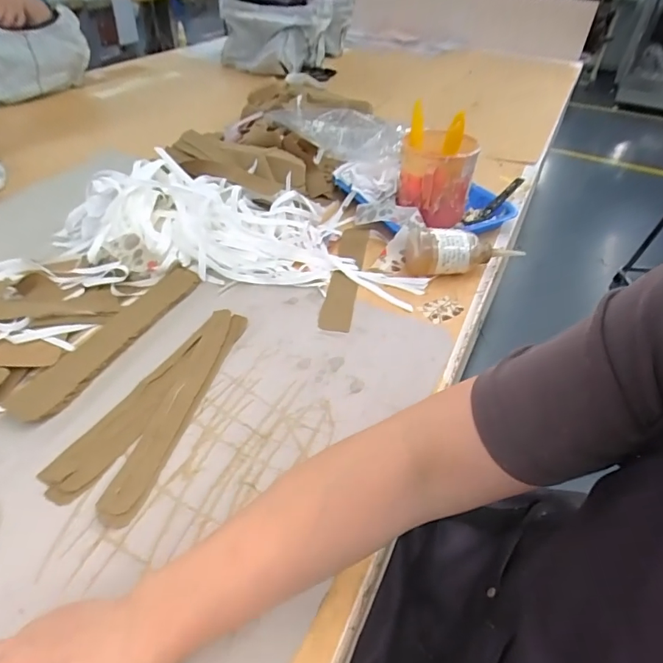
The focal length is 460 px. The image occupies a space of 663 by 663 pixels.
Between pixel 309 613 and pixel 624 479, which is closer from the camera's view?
pixel 624 479

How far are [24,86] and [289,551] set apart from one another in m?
1.21

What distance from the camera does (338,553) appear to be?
0.940ft

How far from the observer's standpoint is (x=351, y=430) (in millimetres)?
451

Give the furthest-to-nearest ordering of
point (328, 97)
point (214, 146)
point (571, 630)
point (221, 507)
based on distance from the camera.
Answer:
point (328, 97), point (214, 146), point (221, 507), point (571, 630)

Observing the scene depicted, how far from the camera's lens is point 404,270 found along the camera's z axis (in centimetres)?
65.3

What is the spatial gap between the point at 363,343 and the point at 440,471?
0.28 m

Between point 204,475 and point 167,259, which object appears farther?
point 167,259

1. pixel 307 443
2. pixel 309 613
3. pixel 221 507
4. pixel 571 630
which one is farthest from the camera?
pixel 307 443

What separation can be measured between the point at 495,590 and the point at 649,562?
0.23 meters

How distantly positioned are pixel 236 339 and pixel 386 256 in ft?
0.85

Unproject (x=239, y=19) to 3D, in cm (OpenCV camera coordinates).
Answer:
(-25.1, -85.4, 125.5)

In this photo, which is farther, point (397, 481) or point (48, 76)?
point (48, 76)

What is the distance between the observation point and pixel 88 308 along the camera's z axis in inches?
22.01

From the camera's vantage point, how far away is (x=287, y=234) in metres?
0.66

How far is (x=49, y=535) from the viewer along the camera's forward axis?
37.1 cm

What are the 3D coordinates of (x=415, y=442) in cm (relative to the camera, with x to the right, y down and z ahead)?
(5.3, 6.9, 28.6)

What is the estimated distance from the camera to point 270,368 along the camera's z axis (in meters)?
0.51

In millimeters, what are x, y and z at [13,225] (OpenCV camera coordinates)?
(-482, -161, 697)

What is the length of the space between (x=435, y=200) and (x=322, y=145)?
303mm

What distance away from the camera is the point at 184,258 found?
2.047 ft

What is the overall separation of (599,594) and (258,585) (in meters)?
0.19

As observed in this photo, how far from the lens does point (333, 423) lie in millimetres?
458
